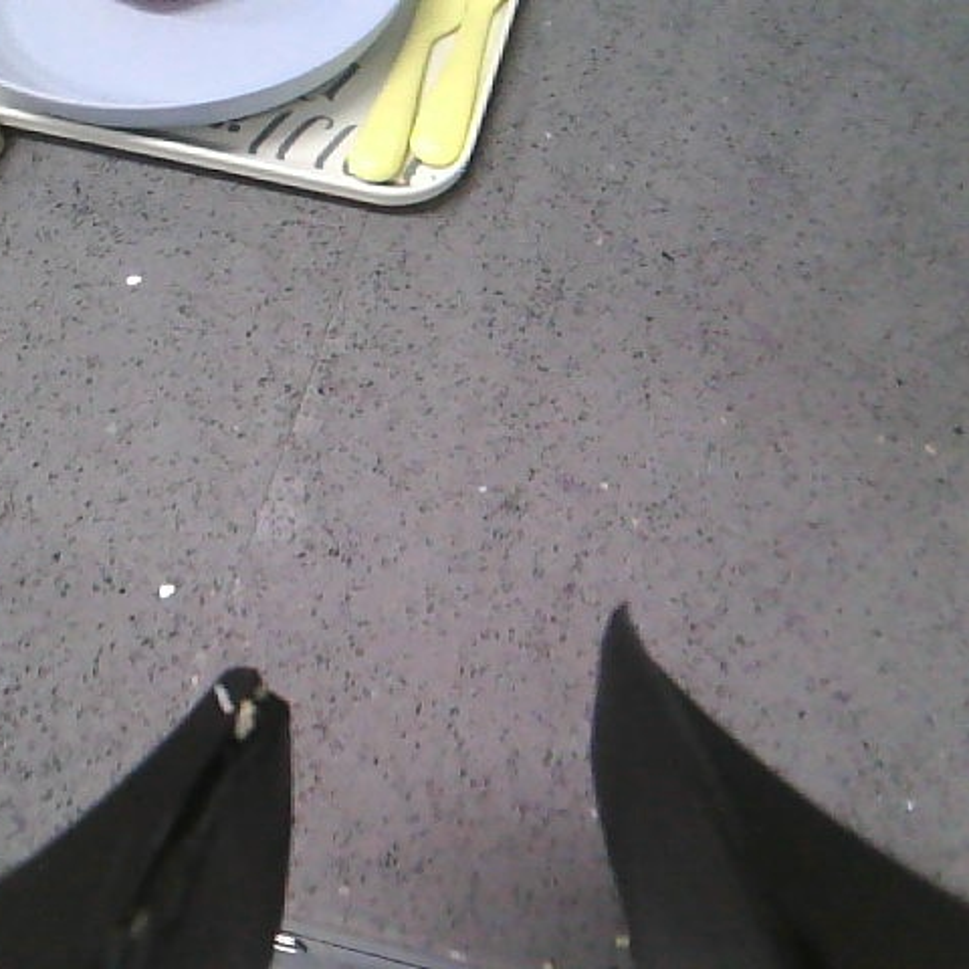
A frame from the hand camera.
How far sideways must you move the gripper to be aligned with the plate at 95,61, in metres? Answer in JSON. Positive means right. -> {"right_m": -0.15}
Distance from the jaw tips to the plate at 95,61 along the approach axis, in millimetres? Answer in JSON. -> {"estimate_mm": 383}
